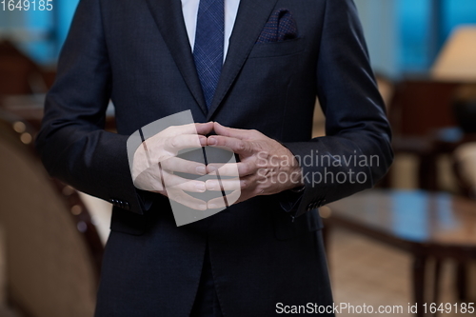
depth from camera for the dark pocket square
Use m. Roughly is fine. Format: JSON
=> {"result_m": 1.7}
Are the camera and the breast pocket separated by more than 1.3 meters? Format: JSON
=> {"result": true}
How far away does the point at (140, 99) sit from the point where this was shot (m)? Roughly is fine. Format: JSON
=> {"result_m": 1.7}
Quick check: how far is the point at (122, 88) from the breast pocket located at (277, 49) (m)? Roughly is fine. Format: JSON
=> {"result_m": 0.3}
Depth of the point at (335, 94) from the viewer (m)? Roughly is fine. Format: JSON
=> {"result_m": 1.7}
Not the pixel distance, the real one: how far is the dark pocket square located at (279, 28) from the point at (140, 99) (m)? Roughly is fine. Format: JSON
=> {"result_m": 0.3}
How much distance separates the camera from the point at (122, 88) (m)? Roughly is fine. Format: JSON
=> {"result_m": 1.7}
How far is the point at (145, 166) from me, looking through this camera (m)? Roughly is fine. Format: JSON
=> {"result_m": 1.5}
